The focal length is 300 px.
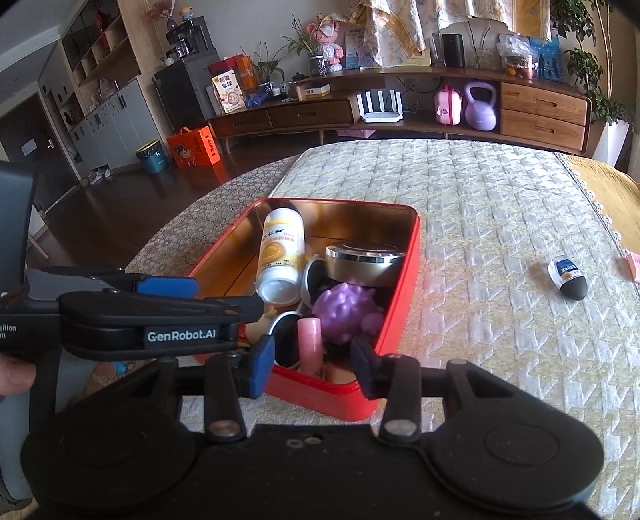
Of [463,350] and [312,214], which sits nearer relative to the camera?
[463,350]

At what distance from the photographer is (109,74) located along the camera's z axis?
217.3cm

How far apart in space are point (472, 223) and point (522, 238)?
0.07 meters

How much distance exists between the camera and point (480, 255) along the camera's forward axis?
0.28 meters

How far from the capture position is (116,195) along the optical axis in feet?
7.95

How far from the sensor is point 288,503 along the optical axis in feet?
0.12

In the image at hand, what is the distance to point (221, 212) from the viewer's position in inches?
18.66

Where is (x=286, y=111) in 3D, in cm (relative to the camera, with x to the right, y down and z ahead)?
(-17.5, -102.2, 168.3)

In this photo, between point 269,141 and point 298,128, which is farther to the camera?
point 269,141

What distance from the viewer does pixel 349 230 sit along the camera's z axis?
315 mm

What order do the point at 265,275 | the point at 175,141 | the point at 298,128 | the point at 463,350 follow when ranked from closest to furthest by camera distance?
the point at 463,350, the point at 265,275, the point at 298,128, the point at 175,141

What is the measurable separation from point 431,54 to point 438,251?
1.67 meters

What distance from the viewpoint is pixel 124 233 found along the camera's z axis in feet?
5.68

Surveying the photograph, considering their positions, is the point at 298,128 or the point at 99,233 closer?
the point at 298,128

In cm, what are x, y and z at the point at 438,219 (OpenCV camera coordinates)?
(14.9, -6.4, 33.4)

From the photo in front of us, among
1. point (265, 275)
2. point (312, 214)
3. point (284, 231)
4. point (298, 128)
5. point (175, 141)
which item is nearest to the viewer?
point (265, 275)

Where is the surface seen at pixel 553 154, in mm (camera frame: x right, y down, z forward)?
(455, -226, 398)

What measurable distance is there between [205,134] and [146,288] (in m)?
2.16

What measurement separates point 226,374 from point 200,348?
0.07m

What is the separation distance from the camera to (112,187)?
2722mm

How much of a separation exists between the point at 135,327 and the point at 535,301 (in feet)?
0.99

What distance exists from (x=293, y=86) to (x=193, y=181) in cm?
98.2

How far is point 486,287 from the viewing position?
0.817 ft
